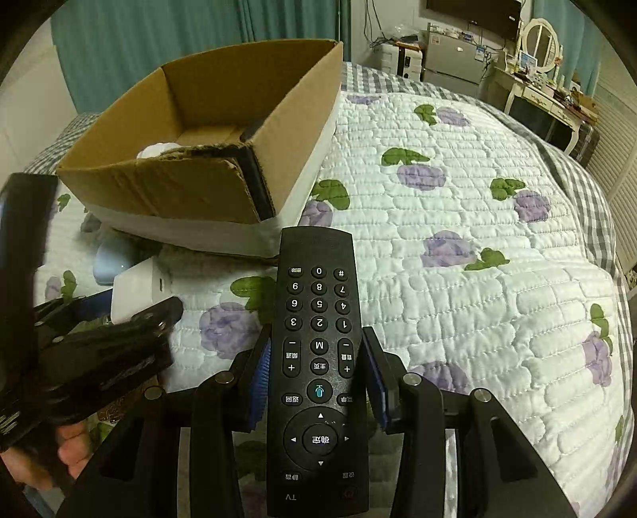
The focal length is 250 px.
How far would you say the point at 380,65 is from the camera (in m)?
1.159

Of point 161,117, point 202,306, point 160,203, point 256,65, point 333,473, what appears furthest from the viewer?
point 161,117

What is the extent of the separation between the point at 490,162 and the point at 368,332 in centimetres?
23.2

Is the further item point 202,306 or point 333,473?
point 202,306

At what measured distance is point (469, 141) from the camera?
21.5 cm

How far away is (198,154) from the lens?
0.084 m

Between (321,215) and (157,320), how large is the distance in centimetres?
14.4

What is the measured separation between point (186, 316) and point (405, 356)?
0.493ft

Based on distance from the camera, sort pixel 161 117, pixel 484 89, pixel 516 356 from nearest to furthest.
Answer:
pixel 516 356 < pixel 161 117 < pixel 484 89

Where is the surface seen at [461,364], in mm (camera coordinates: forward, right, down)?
(110, 78, 53)

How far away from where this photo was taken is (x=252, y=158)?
0.294 ft

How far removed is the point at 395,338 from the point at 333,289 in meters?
0.051

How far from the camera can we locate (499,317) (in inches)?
4.45

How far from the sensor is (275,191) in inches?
4.66

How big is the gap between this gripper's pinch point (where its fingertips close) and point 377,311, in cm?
4.2

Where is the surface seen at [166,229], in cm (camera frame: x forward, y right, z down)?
(14.7, -10.6, -2.7)

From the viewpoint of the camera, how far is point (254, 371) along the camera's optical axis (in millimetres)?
80

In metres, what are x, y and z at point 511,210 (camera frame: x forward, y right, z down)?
(0.167, 0.175, -0.051)

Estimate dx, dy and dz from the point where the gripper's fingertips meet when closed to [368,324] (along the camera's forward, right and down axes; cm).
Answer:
(1.6, 2.9, -0.2)

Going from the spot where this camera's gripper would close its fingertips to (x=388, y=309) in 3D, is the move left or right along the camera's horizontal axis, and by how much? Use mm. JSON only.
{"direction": "right", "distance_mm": 43}

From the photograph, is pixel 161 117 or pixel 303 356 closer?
pixel 303 356

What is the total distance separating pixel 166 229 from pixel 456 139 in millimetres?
298

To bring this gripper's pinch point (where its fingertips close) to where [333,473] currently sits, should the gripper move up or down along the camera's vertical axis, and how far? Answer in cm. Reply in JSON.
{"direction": "down", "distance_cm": 4.2}

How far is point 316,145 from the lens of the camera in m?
0.165

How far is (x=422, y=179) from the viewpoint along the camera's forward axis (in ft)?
0.671

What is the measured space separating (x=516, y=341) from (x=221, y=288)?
195 millimetres

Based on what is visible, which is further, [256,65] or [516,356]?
[256,65]
